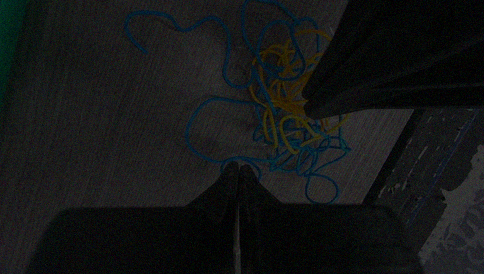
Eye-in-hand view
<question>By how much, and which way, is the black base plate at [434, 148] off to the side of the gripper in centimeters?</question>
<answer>19.8 cm right</answer>
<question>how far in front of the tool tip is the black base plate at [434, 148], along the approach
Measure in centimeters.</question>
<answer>6.9 cm</answer>
